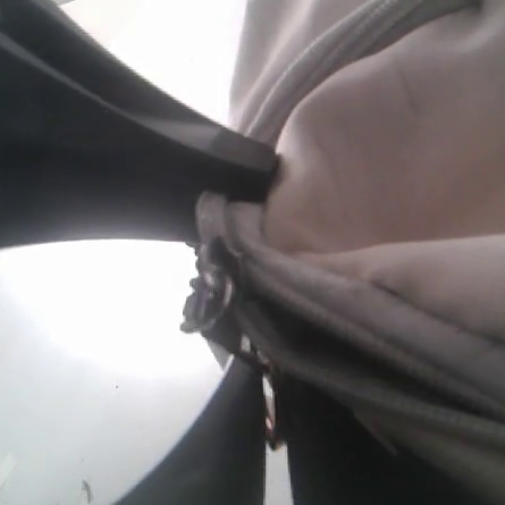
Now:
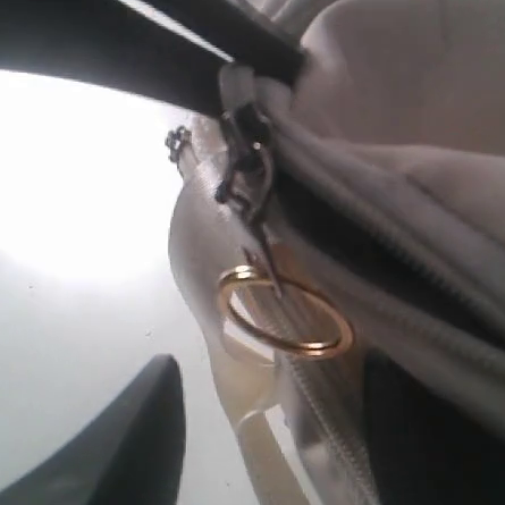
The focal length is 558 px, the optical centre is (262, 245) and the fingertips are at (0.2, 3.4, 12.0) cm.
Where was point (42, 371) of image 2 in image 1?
[139, 468]
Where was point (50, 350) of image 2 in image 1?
[142, 445]
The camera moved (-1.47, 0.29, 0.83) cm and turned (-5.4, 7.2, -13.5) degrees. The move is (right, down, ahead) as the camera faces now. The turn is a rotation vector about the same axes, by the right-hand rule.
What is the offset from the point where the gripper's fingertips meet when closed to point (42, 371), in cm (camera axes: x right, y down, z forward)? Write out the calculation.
Match in image 1: (139, 468)
Lens distortion: small, but the point shifts too little to triangulate reliably
Depth by eye ≈ 33.8 cm
Right of the camera = (x - centre x) × depth / focal length = (42 - 262) × 33.8 / 558 = -13.3 cm
Down from the camera = (y - centre y) × depth / focal length = (371 - 245) × 33.8 / 558 = 7.6 cm
Offset = (right, down, depth) - fingertips = (-13.3, 7.6, 33.8) - (0.2, 3.4, 12.0) = (-13.5, 4.2, 21.8) cm
Between the fingers? no
